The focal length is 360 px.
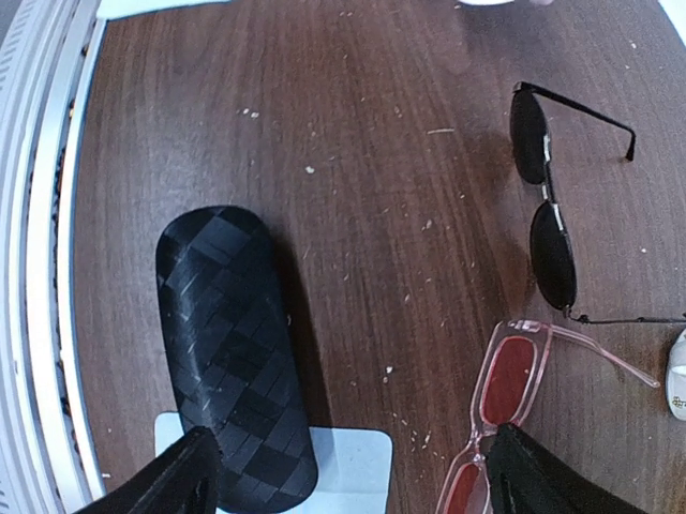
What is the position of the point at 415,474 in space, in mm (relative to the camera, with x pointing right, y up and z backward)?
(39, -129, -184)

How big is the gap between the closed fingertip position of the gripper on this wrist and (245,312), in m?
0.087

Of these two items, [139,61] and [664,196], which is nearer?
[139,61]

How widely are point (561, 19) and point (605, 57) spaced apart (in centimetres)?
5.8

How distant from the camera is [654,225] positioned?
9.21 inches

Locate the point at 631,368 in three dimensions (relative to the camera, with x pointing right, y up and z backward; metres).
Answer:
(0.217, -0.088, -0.210)

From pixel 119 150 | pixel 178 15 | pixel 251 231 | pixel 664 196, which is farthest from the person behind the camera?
pixel 664 196

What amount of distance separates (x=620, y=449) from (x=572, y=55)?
13.31 inches

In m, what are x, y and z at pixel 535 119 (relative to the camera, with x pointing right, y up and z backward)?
(0.107, 0.077, -0.180)

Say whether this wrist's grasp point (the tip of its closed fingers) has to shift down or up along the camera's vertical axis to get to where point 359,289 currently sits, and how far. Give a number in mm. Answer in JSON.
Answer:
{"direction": "up", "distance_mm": 35}

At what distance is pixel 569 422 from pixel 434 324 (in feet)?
0.417

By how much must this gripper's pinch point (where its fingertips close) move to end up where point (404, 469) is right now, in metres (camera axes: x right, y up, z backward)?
(0.031, -0.070, -0.092)

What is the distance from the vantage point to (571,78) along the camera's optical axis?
9.72 inches

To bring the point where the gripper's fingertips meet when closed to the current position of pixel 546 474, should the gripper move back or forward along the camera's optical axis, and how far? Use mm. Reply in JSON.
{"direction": "back", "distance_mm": 30}

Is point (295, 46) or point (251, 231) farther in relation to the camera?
point (295, 46)

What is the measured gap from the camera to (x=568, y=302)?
0.167m

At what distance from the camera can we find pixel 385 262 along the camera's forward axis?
7.97 inches

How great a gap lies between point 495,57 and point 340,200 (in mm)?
175

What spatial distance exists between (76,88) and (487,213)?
1.003ft

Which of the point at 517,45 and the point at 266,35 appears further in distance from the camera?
the point at 517,45

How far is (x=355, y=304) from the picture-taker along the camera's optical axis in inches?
7.75

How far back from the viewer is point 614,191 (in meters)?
0.232

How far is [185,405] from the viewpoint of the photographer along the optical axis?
145 mm

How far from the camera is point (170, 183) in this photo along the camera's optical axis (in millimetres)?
196

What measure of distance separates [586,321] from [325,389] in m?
0.181

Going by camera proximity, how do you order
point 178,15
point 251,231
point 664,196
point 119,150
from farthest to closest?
point 664,196
point 178,15
point 119,150
point 251,231

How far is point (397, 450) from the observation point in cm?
18.6
